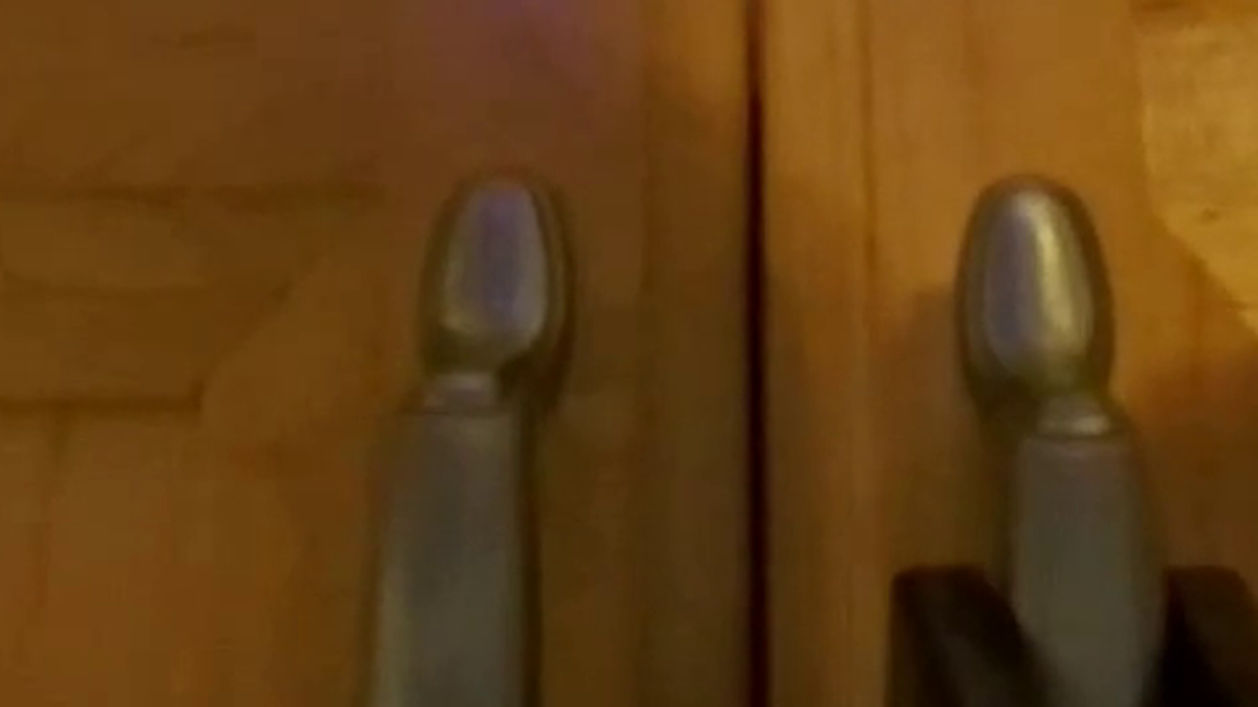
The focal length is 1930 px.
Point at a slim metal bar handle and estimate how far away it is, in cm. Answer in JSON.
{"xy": [1029, 275], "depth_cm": 18.1}
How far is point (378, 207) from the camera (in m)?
0.198
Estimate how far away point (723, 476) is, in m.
0.186
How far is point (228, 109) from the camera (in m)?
0.200
